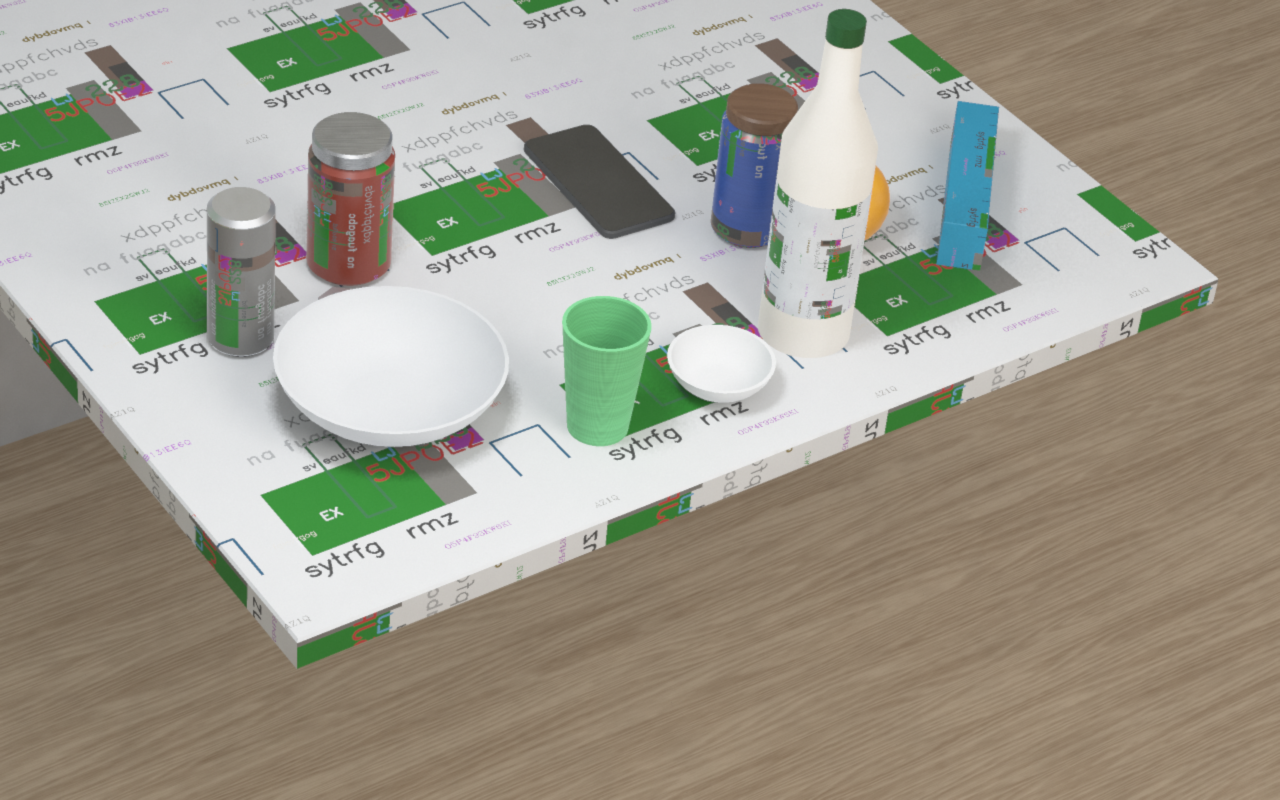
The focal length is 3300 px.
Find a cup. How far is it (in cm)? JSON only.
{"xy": [602, 366], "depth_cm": 250.7}
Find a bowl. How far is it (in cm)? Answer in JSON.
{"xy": [390, 364], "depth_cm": 262.0}
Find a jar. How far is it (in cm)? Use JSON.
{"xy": [350, 199], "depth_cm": 263.8}
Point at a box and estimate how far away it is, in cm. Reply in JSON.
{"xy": [968, 186], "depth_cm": 280.0}
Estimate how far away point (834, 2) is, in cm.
309.2
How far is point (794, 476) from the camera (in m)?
3.620
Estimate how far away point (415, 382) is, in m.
2.606
